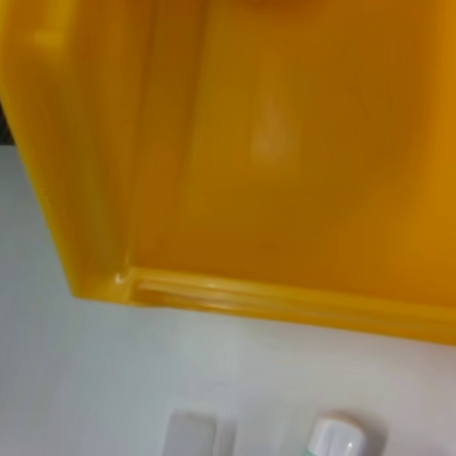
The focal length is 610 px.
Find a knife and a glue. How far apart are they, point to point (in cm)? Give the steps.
Knife: at (337, 440), depth: about 18.1 cm
Glue: at (191, 438), depth: about 19.2 cm
Offset in the image plane: about 4.3 cm
Depth offset = 19.2 - 18.1 = 1.1 cm
Total distance = sqrt(offset in the image plane^2 + depth offset^2) = sqrt(4.3^2 + 1.1^2) = 4.4 cm
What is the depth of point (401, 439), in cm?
18.6
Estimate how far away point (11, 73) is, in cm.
9.3
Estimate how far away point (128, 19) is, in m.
0.123
